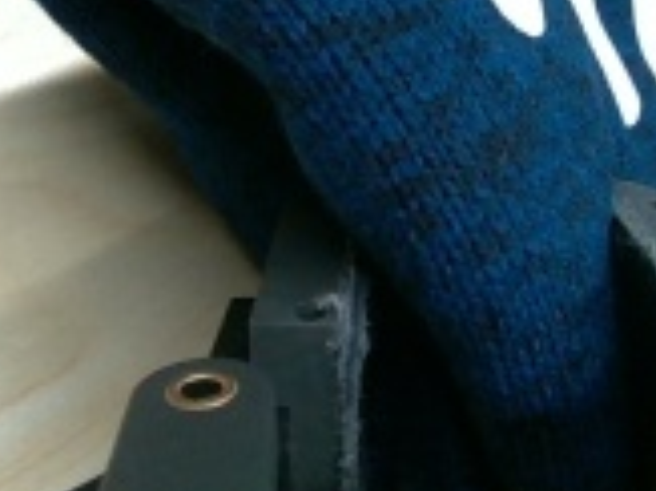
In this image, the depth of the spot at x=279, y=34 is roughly 8 cm.
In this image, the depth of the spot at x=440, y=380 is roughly 9 cm.
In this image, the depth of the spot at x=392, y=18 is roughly 8 cm.
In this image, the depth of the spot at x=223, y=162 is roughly 10 cm.
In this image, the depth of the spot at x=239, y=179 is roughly 11 cm.
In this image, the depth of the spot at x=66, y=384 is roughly 11 cm.
